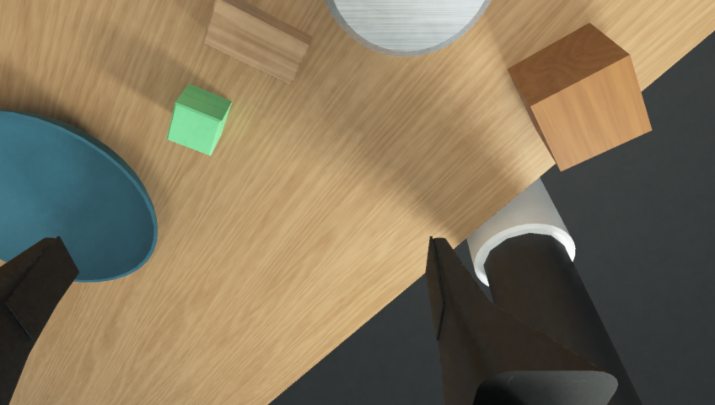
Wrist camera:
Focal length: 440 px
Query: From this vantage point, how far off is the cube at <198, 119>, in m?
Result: Roughly 0.303 metres from the viewpoint.
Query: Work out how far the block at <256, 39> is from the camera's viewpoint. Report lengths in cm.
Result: That's 28.0 centimetres.
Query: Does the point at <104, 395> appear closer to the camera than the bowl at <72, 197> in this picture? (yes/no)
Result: No.
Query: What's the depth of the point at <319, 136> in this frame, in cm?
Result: The camera is 34.6 centimetres from the point at <319, 136>.
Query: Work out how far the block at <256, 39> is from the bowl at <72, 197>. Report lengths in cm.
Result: They're about 23.4 centimetres apart.
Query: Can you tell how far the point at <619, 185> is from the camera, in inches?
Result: It's about 45.0 inches away.
